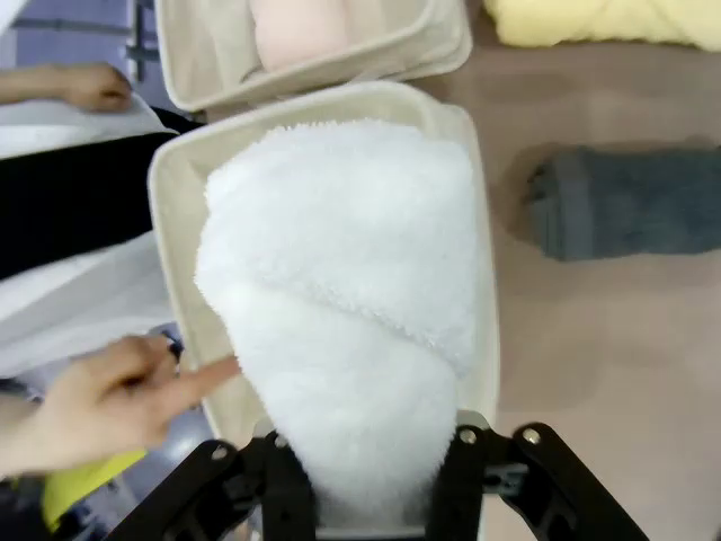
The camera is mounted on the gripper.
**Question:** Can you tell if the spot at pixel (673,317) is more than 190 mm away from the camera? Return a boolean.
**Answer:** true

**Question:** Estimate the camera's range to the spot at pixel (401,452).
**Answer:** 94 mm

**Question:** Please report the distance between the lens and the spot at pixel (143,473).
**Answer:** 1973 mm

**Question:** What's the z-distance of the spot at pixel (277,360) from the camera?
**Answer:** 95 mm

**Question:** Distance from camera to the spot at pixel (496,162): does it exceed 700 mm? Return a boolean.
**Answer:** false

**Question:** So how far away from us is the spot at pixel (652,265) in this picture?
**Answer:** 275 mm

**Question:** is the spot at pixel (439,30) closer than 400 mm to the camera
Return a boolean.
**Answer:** true

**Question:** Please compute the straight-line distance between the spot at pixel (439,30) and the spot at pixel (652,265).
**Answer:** 245 mm

